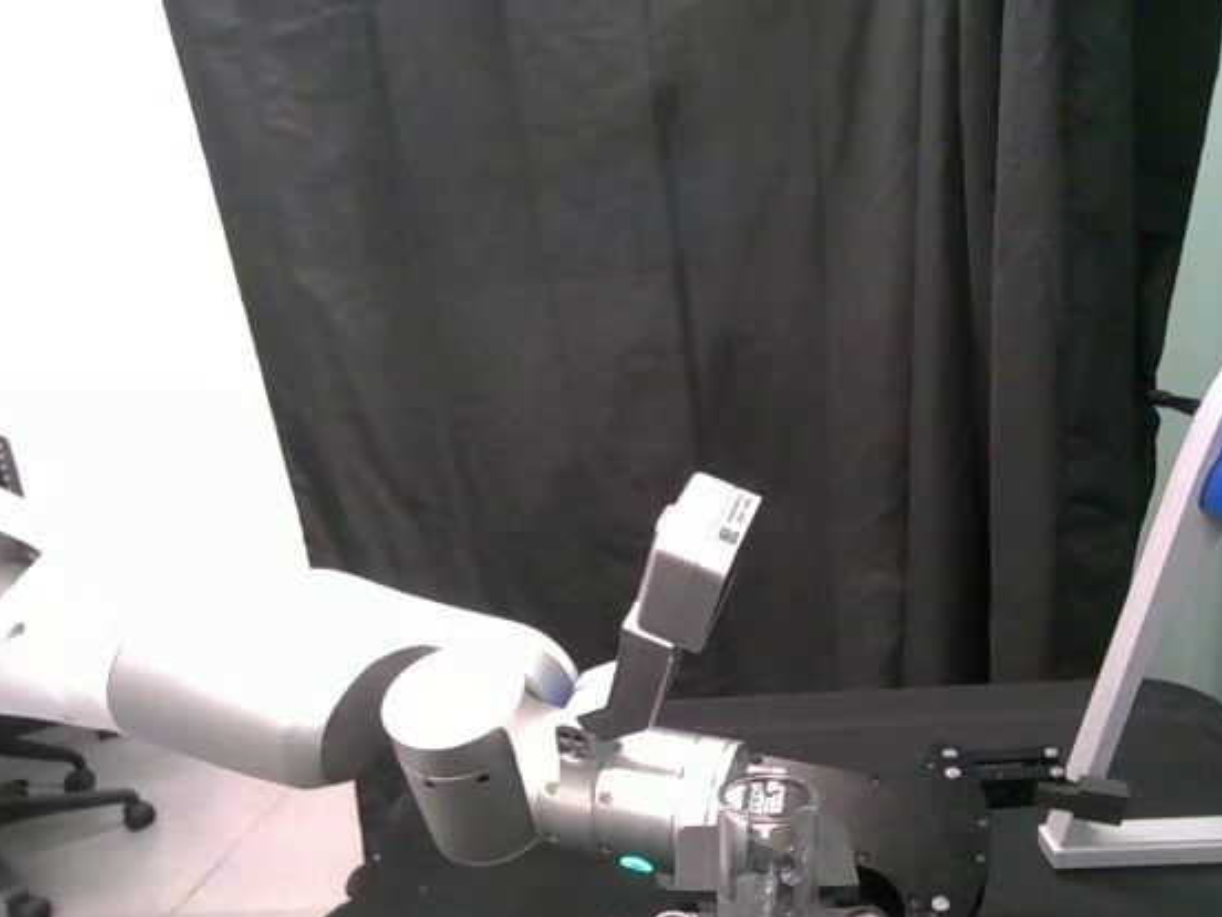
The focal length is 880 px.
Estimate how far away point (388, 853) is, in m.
0.536
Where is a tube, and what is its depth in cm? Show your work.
Position in the image: (767, 882)
Edge pixels: (718, 899), (820, 899)
Span in the image = 820 - 718 = 102 px
Physical span ~ 1.7 cm
Distance = focal length * physical span / span in the image = 880 * 1.7 / 102 = 14.7 cm
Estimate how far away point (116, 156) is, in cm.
157.2
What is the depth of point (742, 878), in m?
0.146
